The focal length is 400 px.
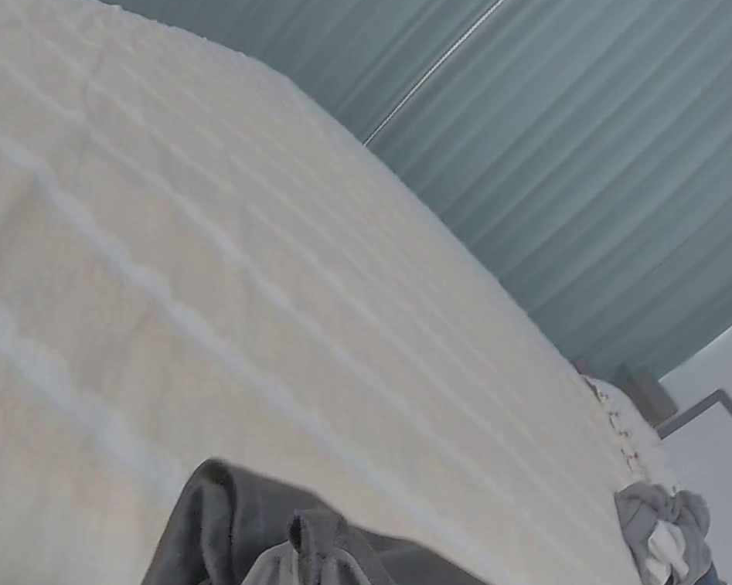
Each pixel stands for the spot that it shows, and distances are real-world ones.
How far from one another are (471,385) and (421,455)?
0.18 m

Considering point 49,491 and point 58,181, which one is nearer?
point 49,491

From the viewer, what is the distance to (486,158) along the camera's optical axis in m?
1.53

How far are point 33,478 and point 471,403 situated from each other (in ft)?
1.19

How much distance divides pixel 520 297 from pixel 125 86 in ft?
5.42

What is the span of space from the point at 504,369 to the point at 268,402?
47.2 cm

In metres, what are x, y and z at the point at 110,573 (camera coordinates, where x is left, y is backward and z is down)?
(0.072, -0.083, 0.080)

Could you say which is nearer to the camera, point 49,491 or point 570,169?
point 49,491

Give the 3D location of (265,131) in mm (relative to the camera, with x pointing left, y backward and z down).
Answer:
(131, -523, -222)

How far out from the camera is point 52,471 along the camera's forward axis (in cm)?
9.1

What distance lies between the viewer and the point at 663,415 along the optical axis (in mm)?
1473

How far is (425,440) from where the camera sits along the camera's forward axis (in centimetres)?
27.1

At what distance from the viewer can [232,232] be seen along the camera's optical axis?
0.885 feet

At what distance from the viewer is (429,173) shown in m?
1.58

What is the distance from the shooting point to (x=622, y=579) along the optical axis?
1.347 ft

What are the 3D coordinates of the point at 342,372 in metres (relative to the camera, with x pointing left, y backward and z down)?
(0.015, -0.253, 0.051)

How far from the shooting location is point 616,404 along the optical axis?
4.260ft

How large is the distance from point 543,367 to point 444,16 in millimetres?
1282

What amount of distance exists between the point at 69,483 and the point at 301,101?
3.616ft

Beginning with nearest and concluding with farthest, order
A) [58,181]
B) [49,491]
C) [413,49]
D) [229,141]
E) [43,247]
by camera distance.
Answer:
[49,491]
[43,247]
[58,181]
[229,141]
[413,49]

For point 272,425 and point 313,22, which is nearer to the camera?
point 272,425

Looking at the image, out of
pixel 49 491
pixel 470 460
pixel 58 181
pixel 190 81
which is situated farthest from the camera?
pixel 190 81

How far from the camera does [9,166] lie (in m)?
0.15
